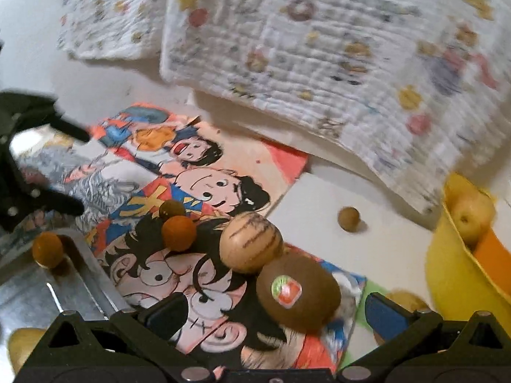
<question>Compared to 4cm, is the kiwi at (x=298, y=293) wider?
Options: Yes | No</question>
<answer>Yes</answer>
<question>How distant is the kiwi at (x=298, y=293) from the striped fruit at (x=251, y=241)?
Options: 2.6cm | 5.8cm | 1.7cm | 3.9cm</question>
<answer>5.8cm</answer>
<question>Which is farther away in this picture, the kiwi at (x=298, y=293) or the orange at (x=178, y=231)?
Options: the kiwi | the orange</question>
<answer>the orange</answer>
